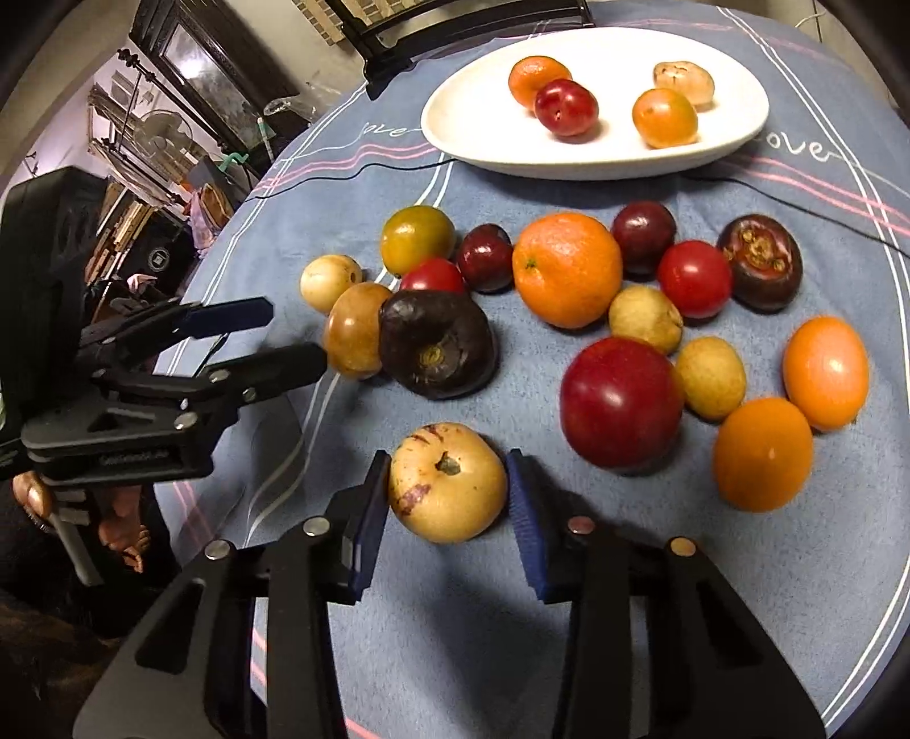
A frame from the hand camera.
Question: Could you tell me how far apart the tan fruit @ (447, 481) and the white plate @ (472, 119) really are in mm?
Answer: 260 millimeters

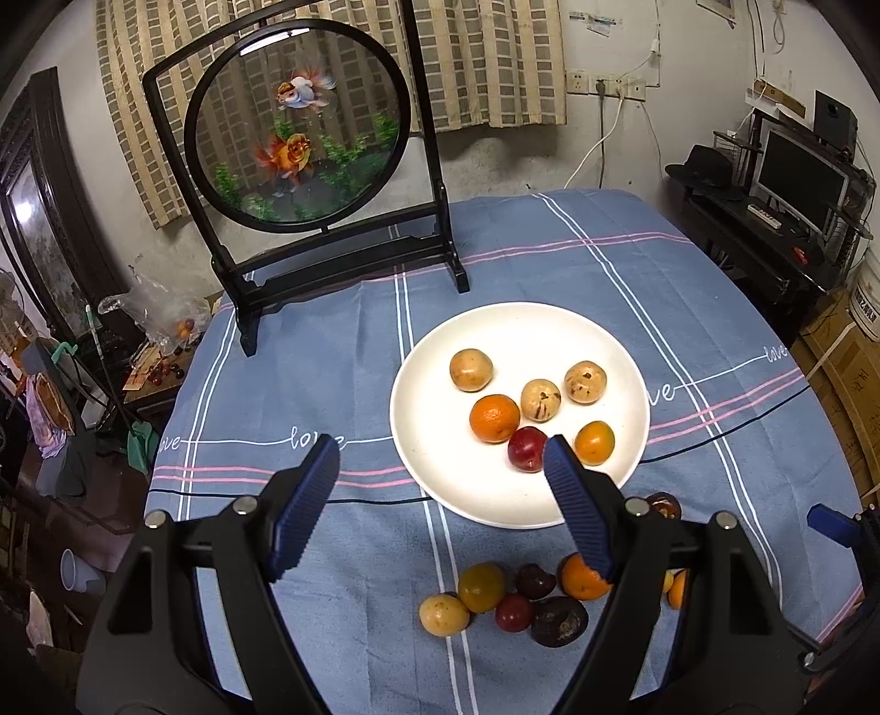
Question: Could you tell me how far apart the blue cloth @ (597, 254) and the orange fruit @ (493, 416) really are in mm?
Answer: 338 millimeters

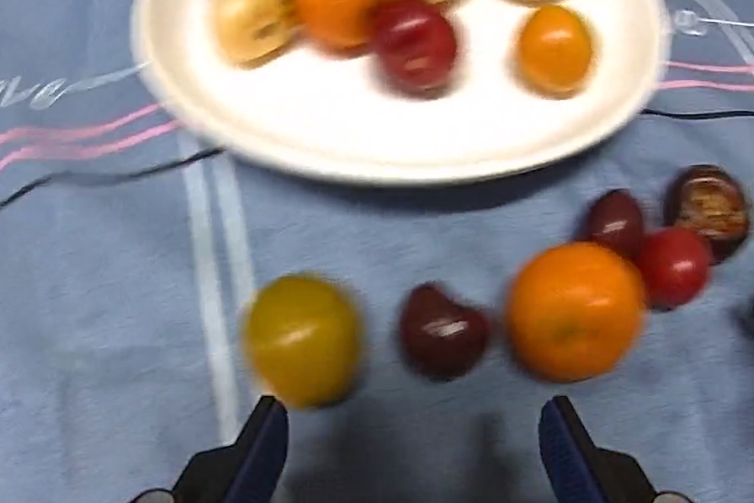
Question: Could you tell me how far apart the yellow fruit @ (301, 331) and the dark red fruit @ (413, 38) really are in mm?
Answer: 117 millimeters

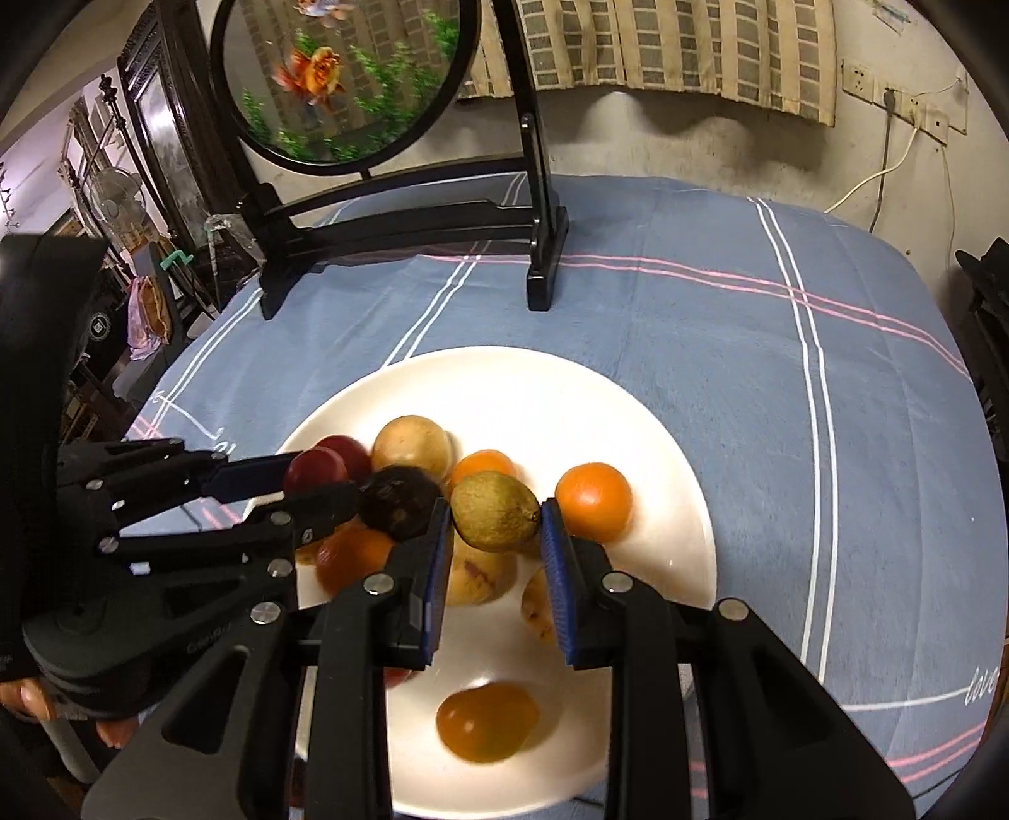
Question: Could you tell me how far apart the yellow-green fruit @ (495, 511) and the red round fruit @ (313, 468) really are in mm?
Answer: 88 millimeters

